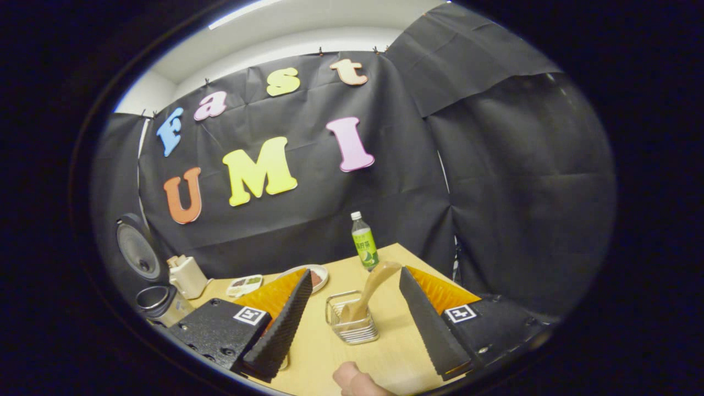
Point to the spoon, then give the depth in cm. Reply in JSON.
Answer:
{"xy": [371, 289], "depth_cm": 22.3}

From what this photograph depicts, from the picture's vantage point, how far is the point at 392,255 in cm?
60.2

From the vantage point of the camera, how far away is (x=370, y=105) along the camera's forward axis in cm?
77.4

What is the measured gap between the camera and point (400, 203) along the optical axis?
83.1 cm

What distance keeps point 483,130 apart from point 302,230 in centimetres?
94.4

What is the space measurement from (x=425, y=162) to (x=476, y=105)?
432mm

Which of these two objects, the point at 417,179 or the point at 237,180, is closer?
the point at 237,180

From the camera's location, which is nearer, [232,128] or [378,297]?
[378,297]

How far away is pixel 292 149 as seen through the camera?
29.80 inches

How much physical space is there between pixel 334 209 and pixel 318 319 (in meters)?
0.53

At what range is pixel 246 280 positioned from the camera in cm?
56.0

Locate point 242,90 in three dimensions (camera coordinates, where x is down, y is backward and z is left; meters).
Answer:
(-0.727, -0.664, 0.624)

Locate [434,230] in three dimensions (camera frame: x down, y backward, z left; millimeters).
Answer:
(169, -864, -441)

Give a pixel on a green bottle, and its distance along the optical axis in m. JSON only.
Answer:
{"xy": [364, 242], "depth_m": 0.525}

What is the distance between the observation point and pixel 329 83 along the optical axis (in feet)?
2.50

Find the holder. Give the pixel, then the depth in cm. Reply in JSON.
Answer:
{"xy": [352, 327], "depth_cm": 21.9}

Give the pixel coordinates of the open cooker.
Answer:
[156,300]

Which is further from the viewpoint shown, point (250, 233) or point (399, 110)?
point (399, 110)

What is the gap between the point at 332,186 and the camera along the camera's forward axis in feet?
2.52

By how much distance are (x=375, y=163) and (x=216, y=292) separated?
97.8 cm

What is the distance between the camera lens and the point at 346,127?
772 millimetres
